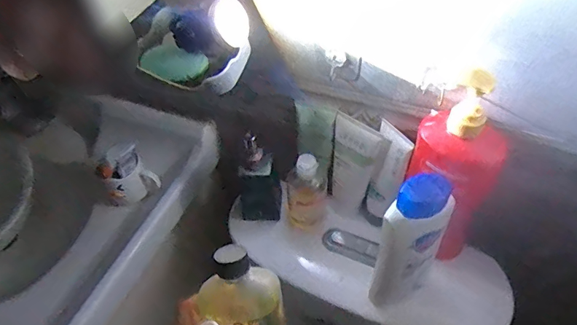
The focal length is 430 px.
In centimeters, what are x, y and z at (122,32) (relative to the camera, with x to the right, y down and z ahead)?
(-28.9, -22.6, 74.1)

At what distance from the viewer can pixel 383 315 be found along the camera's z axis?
1.876 feet

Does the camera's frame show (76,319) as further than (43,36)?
No

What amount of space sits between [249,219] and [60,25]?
1.397ft

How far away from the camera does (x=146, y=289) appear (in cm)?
72.9

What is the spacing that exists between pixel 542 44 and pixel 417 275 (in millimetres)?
277

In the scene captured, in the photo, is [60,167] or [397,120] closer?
[397,120]

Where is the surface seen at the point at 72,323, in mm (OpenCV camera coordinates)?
(-278, 208, 549)

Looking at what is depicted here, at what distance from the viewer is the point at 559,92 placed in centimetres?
43.1

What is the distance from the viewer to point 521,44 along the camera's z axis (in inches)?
16.05

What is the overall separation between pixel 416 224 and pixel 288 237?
0.840 ft

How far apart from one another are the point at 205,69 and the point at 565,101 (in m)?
0.390

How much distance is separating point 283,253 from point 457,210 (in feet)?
0.855

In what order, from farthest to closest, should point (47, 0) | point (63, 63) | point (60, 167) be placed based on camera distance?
1. point (60, 167)
2. point (63, 63)
3. point (47, 0)

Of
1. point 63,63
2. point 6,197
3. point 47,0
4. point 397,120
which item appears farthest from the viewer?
point 6,197

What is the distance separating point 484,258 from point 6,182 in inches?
37.65

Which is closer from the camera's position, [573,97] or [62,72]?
[573,97]

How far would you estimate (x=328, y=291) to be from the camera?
60.5cm

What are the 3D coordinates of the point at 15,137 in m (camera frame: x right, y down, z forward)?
(-0.562, -0.052, 0.877)

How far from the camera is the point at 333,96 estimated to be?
0.548 metres

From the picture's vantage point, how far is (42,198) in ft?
2.781

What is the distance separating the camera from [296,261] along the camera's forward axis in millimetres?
636

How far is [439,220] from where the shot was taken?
438mm
